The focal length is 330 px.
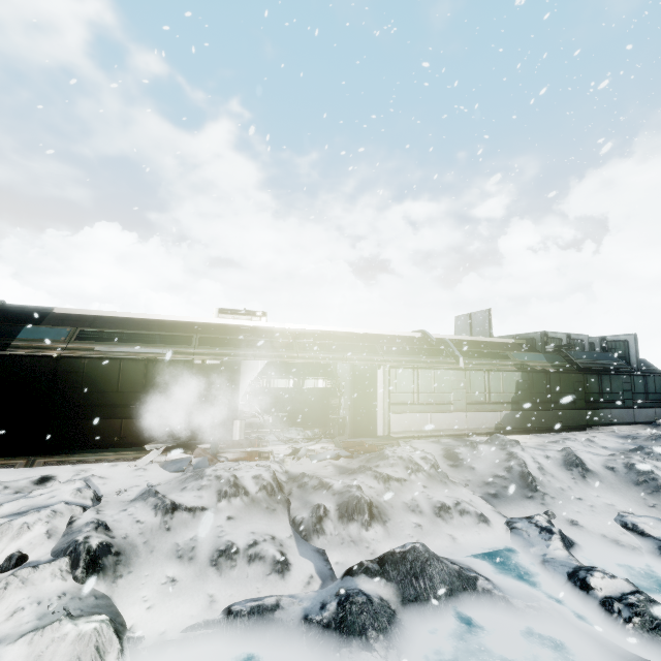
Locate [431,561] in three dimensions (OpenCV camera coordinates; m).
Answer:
(1.69, 3.88, 5.56)

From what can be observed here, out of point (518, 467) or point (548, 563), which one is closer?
point (548, 563)

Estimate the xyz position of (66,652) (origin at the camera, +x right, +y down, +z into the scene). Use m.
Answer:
(-2.94, 3.58, 3.68)

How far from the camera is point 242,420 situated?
11070mm

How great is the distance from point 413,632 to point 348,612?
38.8 inches

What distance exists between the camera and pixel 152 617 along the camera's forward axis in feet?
15.2

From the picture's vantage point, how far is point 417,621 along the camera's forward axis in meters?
4.88

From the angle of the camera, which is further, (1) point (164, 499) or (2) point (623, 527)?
(2) point (623, 527)

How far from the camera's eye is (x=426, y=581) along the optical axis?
209 inches

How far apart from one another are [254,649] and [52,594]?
281cm

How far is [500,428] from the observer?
14406 millimetres

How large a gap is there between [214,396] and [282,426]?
666cm

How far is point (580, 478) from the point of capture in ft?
32.0

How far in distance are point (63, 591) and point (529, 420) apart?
16.4m

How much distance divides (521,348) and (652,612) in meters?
15.2

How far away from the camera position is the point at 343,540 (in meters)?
6.55

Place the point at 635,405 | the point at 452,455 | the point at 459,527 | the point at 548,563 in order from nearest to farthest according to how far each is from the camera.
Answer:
the point at 548,563 < the point at 459,527 < the point at 452,455 < the point at 635,405

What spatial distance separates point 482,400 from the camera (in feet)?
46.8

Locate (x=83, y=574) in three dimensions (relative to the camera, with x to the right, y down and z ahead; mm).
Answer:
(-3587, 3542, 4793)

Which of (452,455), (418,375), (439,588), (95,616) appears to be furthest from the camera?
(418,375)

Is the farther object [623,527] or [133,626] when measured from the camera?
[623,527]

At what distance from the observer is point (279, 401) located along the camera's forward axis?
1975cm

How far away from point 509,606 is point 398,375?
8.28 meters
